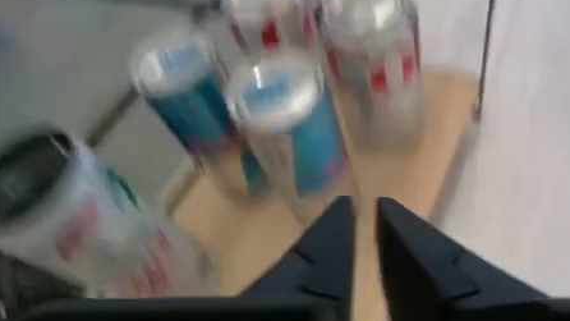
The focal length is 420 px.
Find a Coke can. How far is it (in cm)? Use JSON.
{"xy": [368, 9], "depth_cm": 25.6}
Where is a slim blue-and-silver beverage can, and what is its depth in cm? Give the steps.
Location: (277, 93)
Endpoints: (255, 151), (338, 120)
Size in the image = sqrt((338 - 255)^2 + (151 - 120)^2) = 89 px
True size ≈ 4.8 cm
Distance from the camera = focal length * true size / size in the image = 420 * 4.8 / 89 = 22.7 cm
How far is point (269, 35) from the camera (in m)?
0.305
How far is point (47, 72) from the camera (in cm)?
200.9
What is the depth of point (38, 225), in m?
0.174
